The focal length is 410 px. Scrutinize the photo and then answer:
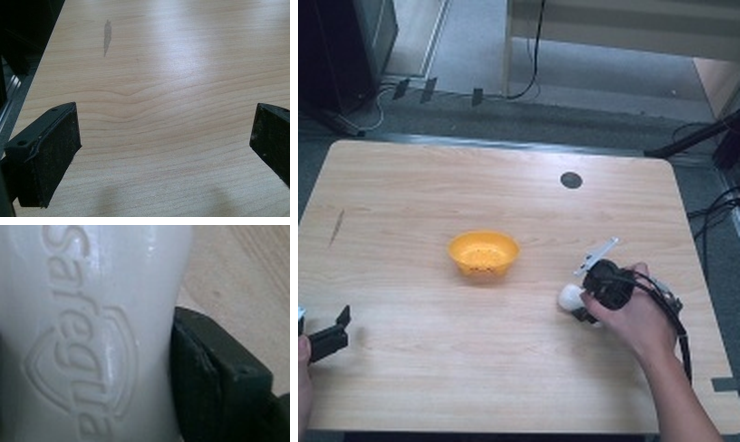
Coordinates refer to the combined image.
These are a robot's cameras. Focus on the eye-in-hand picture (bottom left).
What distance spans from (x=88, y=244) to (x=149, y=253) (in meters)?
0.012

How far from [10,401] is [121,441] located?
0.024m

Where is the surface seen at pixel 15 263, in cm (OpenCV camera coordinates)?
(-2.5, -1.4, 7.4)

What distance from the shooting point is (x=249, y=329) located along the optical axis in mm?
119

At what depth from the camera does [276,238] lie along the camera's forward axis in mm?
120

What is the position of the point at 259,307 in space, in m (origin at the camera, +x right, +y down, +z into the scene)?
(0.030, -0.007, 0.120)

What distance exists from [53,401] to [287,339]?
0.233 ft

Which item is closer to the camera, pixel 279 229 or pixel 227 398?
pixel 227 398

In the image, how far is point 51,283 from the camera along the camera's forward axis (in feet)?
0.248

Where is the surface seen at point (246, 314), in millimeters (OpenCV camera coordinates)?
(26, -5, 119)

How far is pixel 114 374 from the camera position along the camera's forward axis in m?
0.080

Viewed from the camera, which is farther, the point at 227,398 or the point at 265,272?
the point at 265,272

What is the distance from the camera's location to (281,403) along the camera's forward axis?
0.075 m

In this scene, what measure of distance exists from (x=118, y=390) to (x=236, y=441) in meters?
0.023

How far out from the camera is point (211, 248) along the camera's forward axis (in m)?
0.117

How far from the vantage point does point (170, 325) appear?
0.295 ft

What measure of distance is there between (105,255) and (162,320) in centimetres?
1.9

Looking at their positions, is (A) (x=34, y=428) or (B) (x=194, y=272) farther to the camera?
(B) (x=194, y=272)

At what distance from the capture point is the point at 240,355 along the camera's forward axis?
0.080 meters

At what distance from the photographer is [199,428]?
83mm
